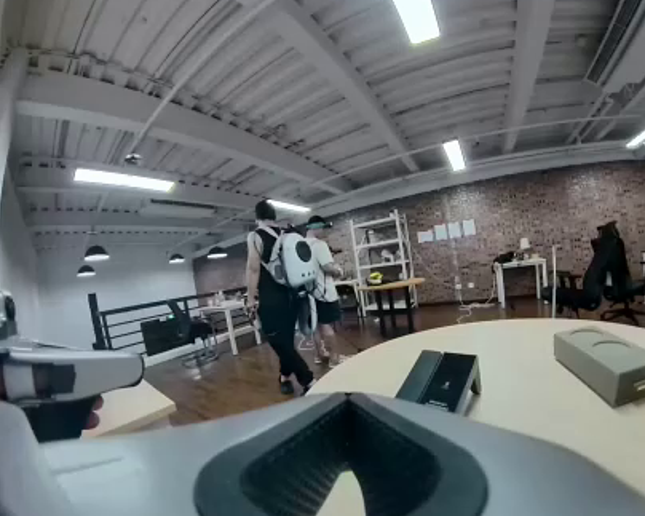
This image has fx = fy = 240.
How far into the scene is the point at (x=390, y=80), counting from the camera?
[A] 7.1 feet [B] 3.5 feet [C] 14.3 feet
A

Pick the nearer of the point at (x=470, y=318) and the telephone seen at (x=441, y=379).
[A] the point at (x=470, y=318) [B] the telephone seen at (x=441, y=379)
B

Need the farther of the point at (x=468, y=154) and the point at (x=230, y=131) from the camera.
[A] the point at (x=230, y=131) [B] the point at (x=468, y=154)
B

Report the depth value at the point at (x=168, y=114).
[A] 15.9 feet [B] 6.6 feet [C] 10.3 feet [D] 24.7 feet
B

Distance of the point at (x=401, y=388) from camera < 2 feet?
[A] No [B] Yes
B

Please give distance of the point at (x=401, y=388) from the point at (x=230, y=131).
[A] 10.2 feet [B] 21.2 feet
A

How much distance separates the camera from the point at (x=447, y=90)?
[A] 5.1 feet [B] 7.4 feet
B

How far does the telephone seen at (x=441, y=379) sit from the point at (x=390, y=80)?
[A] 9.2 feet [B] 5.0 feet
A

